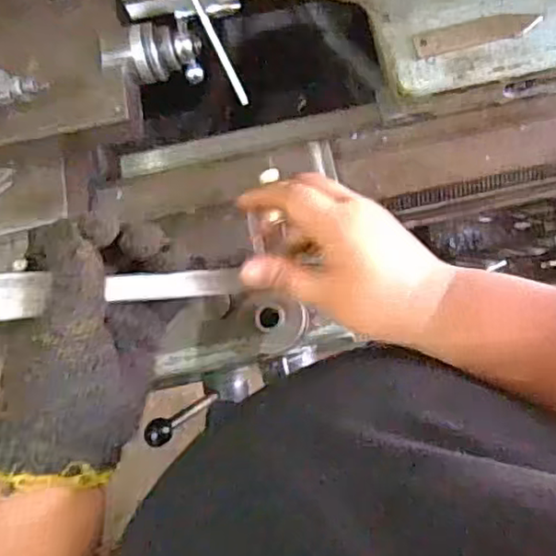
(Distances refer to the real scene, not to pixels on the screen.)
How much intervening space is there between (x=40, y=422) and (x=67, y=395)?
0.066 feet

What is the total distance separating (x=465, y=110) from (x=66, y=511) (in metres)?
0.51

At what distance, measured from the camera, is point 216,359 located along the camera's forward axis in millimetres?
640

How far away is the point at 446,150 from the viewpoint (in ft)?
2.13

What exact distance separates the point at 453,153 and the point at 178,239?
0.31 metres

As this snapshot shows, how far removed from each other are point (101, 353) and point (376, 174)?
1.271ft

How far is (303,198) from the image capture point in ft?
1.28

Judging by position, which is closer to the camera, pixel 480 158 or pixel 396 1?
pixel 396 1

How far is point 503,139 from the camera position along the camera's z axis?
65.1cm

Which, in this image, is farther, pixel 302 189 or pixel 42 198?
pixel 42 198

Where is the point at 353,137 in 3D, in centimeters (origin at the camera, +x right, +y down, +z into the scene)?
(8.7, -16.1, 68.2)

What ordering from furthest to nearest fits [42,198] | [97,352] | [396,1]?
[42,198]
[396,1]
[97,352]

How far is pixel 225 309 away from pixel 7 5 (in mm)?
420

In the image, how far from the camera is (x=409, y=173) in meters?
0.66

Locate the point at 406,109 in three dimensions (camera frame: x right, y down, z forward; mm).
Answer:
(142, -187, 650)

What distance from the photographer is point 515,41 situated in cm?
58.0

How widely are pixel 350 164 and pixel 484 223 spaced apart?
1.236 ft

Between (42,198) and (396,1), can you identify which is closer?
(396,1)

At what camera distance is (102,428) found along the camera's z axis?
395 mm

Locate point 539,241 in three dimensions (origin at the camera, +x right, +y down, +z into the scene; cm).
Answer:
(40.5, -5.6, 91.0)

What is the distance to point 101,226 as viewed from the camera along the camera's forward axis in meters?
0.38

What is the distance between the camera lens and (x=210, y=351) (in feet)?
2.08

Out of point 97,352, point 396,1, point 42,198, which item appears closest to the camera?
point 97,352
